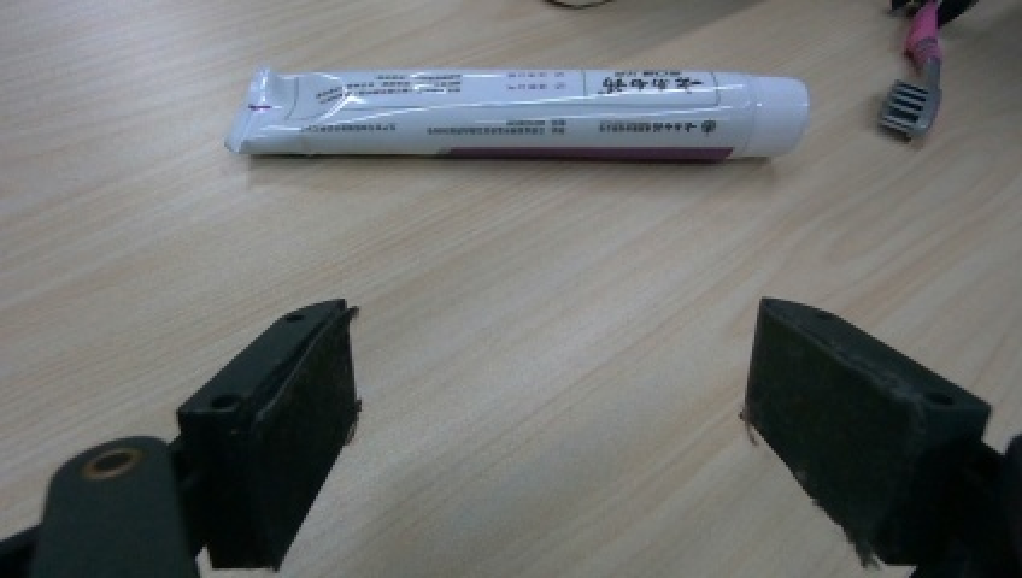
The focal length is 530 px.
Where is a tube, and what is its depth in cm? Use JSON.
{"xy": [507, 114], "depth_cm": 17.6}
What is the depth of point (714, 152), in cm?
18.5
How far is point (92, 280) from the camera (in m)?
0.149
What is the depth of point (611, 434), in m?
0.134
